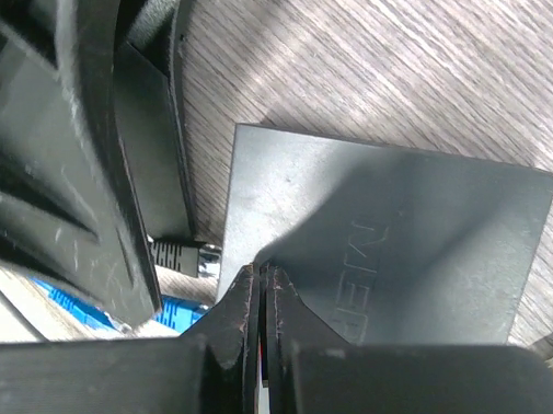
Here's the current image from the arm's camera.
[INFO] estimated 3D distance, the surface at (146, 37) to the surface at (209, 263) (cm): 8.4
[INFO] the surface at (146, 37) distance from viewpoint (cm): 14.6
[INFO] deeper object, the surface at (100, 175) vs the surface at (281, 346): surface at (100, 175)
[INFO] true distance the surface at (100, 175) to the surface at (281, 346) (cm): 6.4
